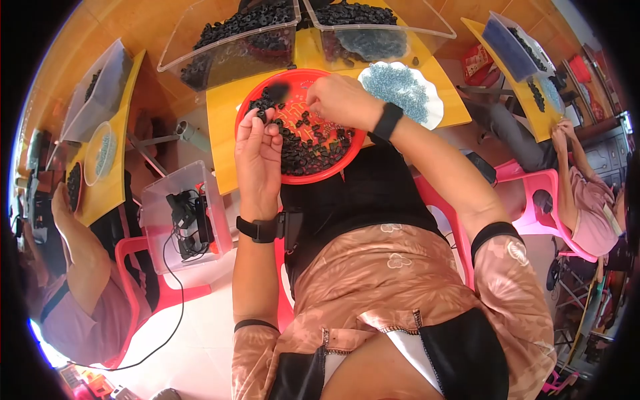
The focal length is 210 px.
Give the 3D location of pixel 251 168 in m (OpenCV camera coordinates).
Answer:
(-0.096, -0.045, 0.252)

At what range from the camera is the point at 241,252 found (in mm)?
298

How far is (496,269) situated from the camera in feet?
0.535

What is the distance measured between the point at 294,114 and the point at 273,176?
0.160 metres

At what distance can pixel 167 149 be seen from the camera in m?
0.874

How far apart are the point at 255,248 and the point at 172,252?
0.553 meters

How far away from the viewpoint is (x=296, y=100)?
14.77 inches

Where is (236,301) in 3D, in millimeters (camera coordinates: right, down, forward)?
(-148, 165, 295)

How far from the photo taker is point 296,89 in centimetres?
37.3

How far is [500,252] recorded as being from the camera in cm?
16.7

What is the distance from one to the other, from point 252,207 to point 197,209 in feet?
1.562

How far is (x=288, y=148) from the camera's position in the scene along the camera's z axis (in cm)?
35.8

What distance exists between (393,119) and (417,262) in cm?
21.0

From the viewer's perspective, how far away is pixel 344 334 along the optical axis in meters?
0.195

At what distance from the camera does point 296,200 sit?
1.555 feet

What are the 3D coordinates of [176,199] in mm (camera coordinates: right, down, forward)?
(-532, -15, 596)

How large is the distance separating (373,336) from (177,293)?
29.51 inches
